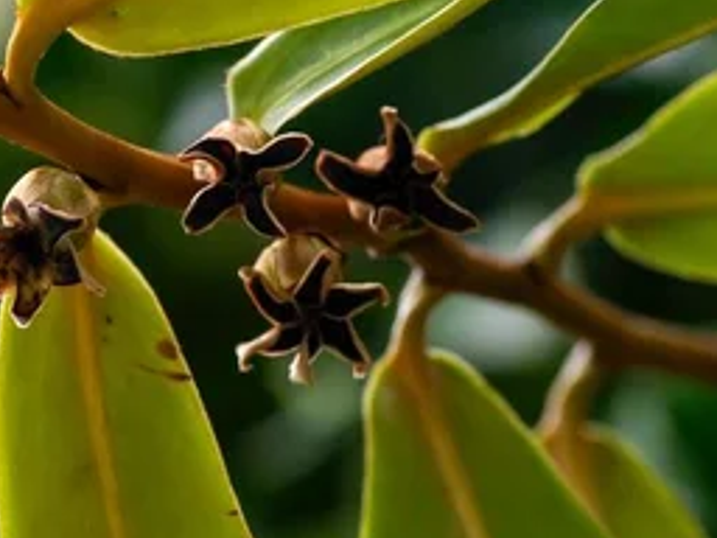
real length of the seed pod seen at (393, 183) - 0.013m
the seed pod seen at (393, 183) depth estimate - 0.211m
